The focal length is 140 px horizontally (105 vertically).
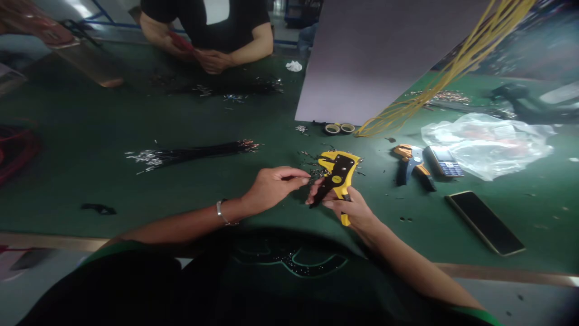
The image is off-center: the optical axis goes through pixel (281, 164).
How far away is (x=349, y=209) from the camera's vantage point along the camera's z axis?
0.742ft

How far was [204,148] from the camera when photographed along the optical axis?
394 millimetres

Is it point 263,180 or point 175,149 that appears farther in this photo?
point 175,149

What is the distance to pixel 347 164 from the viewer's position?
239mm

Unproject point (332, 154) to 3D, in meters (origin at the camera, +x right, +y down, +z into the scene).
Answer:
(0.093, -0.025, 0.259)

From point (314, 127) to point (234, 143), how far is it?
0.835 ft

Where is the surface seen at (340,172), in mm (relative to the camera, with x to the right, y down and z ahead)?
(103, 19, 250)

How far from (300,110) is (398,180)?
368mm

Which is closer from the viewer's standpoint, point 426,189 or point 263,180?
point 263,180

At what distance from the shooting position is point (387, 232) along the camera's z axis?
0.25m

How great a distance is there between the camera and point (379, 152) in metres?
0.43

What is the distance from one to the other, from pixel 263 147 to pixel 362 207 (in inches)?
11.64

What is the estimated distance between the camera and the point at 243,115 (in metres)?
0.46

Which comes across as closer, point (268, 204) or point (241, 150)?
point (268, 204)

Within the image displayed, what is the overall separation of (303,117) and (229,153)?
259mm

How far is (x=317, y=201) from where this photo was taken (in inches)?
12.00

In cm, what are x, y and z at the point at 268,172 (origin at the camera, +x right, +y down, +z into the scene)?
(-2.0, 1.7, 23.1)

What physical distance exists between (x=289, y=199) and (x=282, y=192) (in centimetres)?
12.4

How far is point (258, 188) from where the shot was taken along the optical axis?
0.729 feet

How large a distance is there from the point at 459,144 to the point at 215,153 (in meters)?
0.72

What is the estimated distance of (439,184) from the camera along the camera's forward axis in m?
0.39
